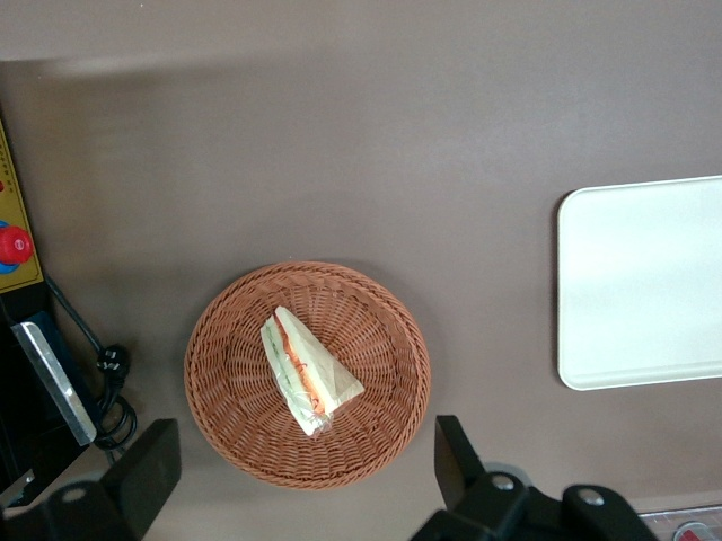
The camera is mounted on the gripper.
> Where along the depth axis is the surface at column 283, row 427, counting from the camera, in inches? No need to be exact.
The camera is 23 inches from the surface at column 283, row 427.
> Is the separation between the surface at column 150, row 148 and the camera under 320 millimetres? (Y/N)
N
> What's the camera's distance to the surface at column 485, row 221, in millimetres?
Approximately 542 millimetres.
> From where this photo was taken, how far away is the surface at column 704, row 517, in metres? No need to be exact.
About 0.63 metres from the camera.
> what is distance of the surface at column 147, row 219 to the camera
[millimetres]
The depth is 534 millimetres.
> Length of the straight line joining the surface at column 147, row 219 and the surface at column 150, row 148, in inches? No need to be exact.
Just about 3 inches.
